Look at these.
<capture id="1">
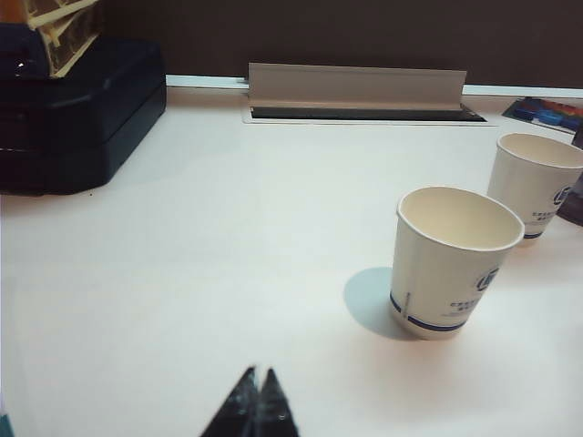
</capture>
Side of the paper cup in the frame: right.
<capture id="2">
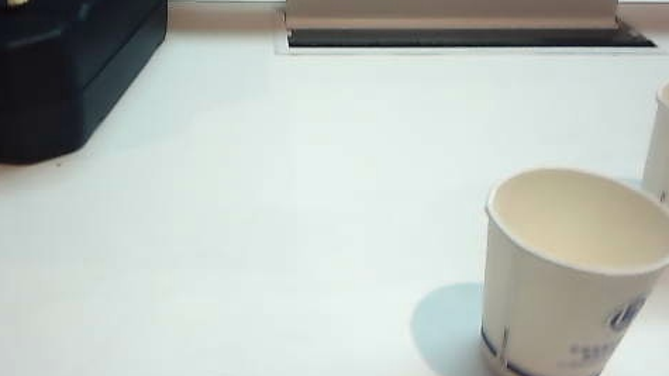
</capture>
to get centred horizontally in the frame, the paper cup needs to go left.
